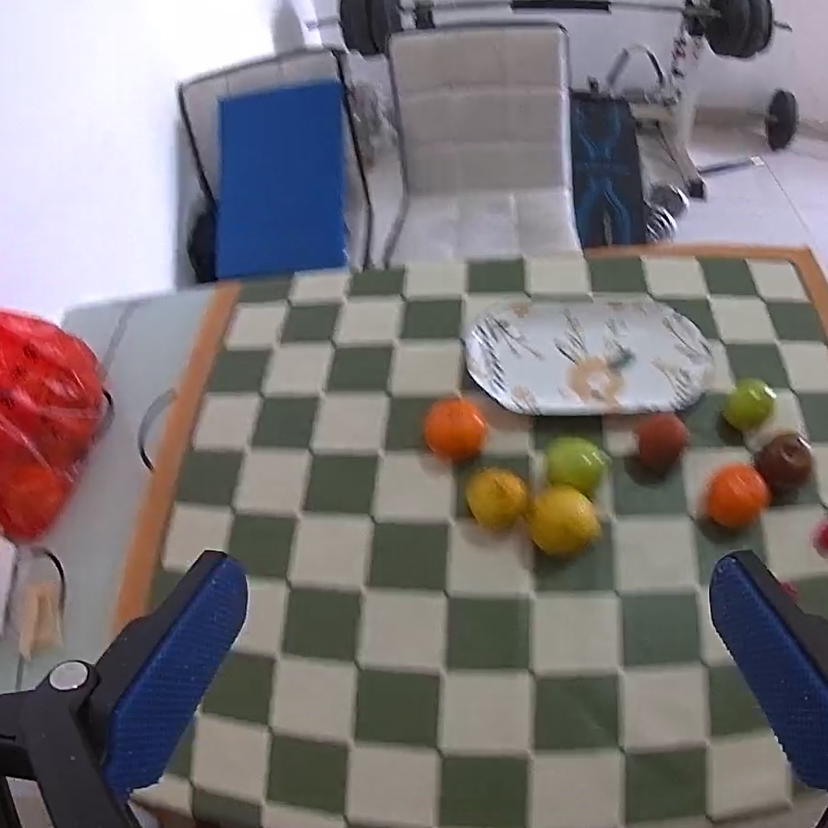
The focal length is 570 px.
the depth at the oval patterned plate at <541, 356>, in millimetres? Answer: About 622 mm.
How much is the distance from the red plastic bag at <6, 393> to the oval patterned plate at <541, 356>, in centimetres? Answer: About 63.7 cm.
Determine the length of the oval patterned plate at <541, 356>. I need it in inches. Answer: About 10.9 in.
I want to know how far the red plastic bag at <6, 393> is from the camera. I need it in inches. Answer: About 19.6 in.
